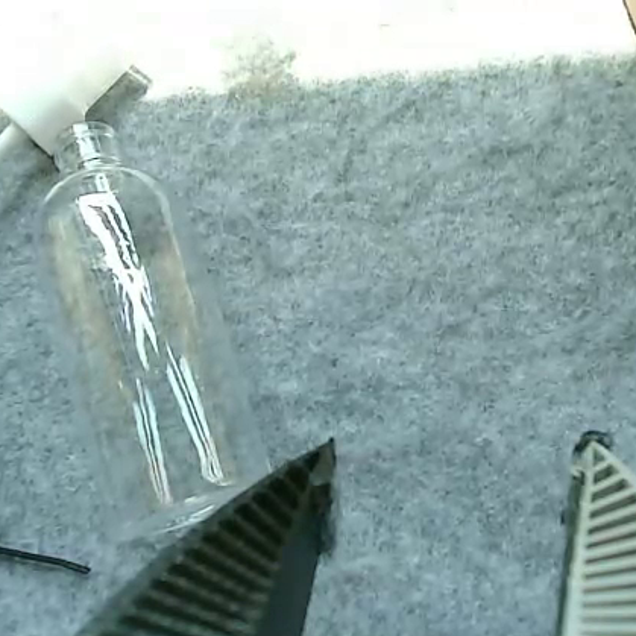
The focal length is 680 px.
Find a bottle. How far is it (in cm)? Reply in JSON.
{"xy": [161, 386], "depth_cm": 19.8}
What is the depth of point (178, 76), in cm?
21.7
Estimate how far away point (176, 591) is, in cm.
9.3
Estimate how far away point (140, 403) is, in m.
0.198
